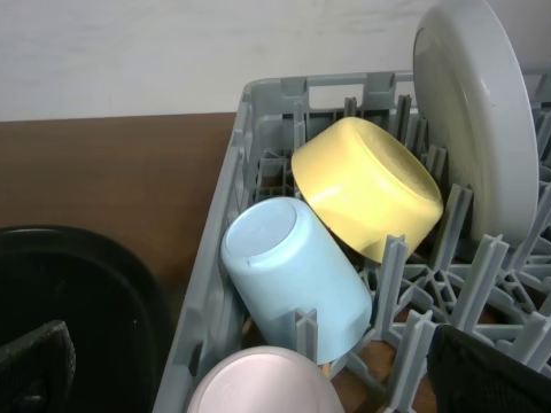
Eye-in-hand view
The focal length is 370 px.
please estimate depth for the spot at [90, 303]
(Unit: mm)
304mm
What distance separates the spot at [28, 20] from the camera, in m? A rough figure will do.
0.55m
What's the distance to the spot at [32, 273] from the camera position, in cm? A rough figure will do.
33cm
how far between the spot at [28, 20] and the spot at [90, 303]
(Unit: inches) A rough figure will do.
20in
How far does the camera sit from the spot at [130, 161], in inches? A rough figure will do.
20in
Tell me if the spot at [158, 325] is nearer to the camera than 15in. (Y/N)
Y
